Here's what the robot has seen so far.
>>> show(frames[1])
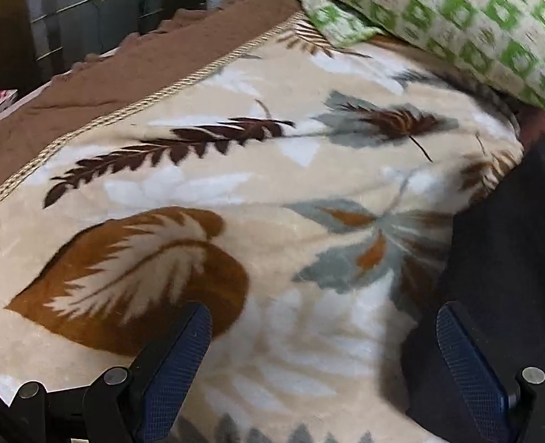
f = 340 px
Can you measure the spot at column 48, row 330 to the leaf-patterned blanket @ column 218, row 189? 16.8 cm
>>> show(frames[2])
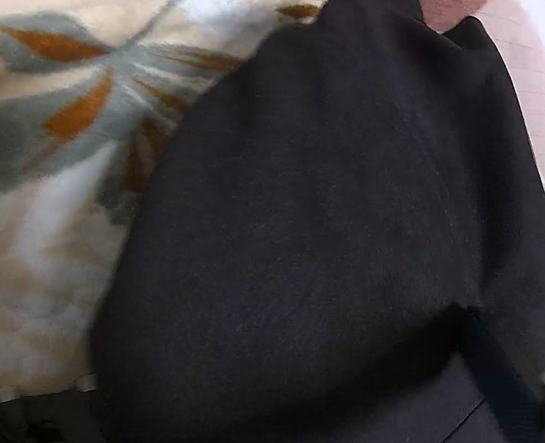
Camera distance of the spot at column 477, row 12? 31.5 cm
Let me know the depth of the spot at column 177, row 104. 14.7 cm
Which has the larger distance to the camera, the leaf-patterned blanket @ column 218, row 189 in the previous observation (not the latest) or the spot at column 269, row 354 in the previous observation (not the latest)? the leaf-patterned blanket @ column 218, row 189 in the previous observation (not the latest)
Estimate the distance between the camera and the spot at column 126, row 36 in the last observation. 13.1 cm
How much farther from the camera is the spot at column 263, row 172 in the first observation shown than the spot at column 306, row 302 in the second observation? 18.4 cm
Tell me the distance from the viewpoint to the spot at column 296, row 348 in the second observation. 9.6 cm
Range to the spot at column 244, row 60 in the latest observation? 18.4 cm
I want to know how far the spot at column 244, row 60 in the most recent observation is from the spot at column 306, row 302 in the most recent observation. 14.8 cm
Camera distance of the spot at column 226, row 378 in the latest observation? 8.8 cm
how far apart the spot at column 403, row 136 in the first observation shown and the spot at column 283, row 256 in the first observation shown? 21.7 cm
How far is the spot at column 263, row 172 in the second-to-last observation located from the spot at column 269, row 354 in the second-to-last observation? 15.3 cm
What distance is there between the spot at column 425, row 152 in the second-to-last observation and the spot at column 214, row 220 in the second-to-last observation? 24.8 cm
